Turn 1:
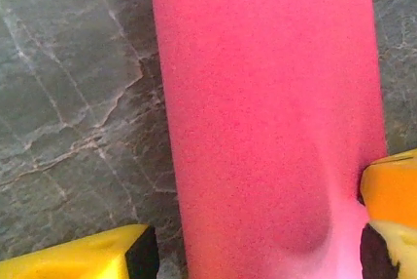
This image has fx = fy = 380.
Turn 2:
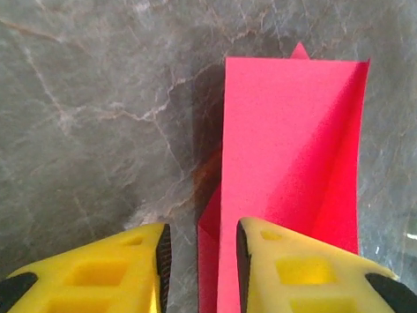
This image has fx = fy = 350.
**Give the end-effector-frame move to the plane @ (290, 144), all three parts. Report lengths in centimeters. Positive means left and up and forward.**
-3.2, +0.5, +4.0

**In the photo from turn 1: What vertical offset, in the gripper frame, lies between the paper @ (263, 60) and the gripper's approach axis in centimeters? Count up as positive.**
+4.1

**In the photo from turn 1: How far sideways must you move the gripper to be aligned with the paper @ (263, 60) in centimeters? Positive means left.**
-0.2

